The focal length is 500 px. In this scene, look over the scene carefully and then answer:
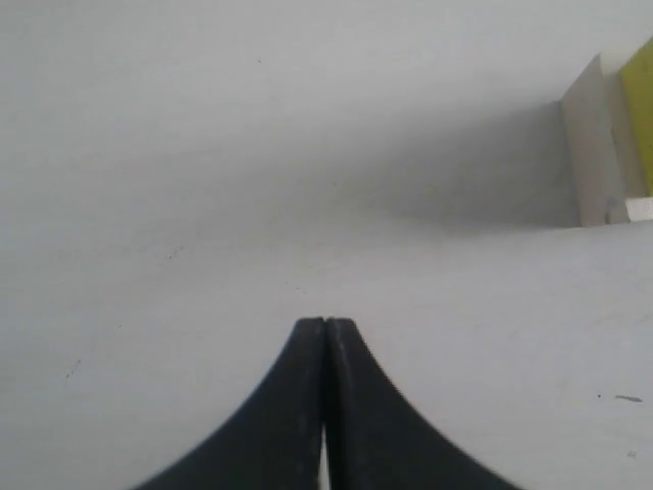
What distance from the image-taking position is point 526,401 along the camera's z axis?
30.7cm

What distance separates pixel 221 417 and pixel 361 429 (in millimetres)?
308

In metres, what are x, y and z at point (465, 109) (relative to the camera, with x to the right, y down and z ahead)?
(0.090, -0.072, 0.322)

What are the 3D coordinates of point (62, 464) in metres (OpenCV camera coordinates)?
(-0.196, 0.181, 0.379)

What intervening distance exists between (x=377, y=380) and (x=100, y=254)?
341mm

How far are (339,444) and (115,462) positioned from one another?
354mm

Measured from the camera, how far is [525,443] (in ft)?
1.005

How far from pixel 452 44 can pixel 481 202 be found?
0.341 feet

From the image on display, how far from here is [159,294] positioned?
366 millimetres

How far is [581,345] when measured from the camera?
30.1 cm

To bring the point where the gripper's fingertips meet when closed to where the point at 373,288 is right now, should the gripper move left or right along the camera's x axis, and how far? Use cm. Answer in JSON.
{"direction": "right", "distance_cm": 3.1}

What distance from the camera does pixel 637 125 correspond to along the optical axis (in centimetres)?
22.2

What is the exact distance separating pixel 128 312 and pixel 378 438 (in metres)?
0.339

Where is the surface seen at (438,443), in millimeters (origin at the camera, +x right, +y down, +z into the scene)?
(16, 31, 70)

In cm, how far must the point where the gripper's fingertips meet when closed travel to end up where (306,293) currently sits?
22.3

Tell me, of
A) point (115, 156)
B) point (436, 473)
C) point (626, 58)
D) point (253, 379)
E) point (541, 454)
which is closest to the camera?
point (436, 473)

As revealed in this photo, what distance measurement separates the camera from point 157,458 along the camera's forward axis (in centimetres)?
36.1

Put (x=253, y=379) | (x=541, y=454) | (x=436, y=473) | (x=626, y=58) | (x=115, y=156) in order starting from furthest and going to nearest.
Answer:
(x=115, y=156)
(x=253, y=379)
(x=541, y=454)
(x=626, y=58)
(x=436, y=473)

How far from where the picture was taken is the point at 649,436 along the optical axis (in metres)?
0.291

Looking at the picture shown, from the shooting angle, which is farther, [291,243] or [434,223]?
[291,243]

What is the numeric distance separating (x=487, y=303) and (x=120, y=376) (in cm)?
26.4

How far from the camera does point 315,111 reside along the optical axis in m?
0.345

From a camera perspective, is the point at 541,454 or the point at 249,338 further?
the point at 249,338

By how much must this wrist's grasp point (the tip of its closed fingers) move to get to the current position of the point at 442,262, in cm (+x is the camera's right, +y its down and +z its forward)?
(7.4, -0.6, 20.2)

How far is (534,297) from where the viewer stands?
12.15 inches

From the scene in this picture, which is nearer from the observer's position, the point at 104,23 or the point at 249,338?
the point at 249,338

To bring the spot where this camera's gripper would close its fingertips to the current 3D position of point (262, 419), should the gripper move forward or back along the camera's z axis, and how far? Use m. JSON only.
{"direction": "back", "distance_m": 0.044}
